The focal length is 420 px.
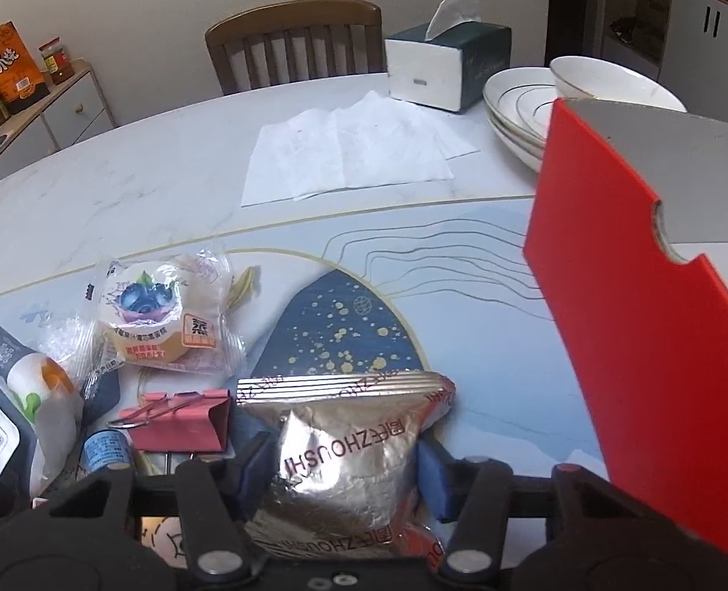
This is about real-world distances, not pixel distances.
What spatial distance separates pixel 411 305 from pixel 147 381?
0.520ft

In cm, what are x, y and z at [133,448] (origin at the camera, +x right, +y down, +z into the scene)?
(-12.1, 7.8, 18.8)

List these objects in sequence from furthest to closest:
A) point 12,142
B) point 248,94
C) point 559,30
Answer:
point 559,30
point 12,142
point 248,94

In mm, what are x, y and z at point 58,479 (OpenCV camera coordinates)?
(-172, 98, 174)

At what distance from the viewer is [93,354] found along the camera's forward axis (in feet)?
0.694

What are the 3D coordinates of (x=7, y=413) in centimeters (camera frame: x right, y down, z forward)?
(-20.0, 6.0, 16.7)

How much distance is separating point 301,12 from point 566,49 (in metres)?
2.394

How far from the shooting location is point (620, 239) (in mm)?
148

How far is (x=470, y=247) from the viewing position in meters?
0.266

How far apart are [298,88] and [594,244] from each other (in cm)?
42.6

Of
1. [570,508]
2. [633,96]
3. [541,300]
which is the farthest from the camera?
[633,96]

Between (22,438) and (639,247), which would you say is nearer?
(639,247)

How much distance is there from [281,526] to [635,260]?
159mm

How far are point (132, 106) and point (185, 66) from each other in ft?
0.688

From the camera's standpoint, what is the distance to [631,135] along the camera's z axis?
0.628 feet

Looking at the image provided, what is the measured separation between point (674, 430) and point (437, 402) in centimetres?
9.1

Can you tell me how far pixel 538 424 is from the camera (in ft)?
0.604

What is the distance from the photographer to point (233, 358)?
0.215 metres

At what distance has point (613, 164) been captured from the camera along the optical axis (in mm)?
144

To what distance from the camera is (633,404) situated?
145 millimetres

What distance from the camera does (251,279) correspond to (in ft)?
0.860

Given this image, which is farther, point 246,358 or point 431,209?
point 431,209

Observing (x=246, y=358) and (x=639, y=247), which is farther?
(x=246, y=358)
